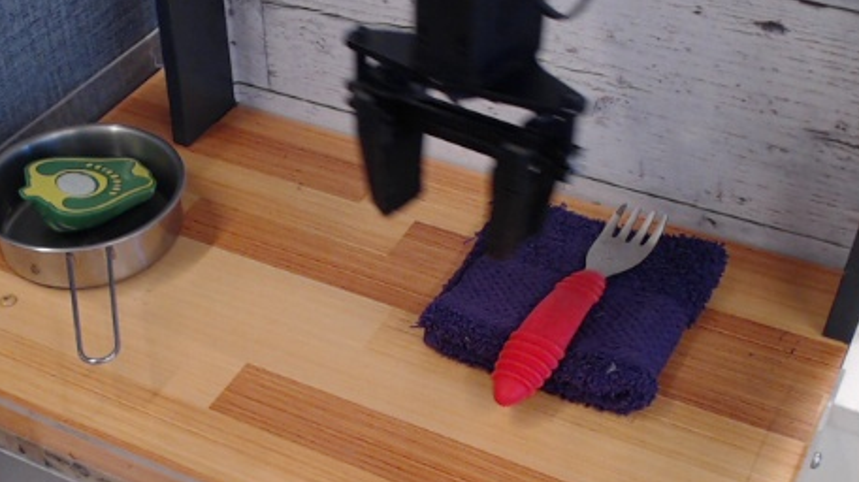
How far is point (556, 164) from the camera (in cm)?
40.4
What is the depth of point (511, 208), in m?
0.415
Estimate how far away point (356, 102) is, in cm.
43.9
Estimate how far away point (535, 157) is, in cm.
40.4
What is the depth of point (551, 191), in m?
0.430
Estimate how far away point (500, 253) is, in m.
0.432
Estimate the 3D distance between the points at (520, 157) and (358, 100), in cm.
7.4
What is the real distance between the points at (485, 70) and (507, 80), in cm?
0.9
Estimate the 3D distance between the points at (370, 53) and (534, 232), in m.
0.092
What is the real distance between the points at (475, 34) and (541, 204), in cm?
7.3
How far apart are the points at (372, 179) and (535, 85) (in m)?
0.082
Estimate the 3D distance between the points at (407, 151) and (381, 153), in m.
0.018
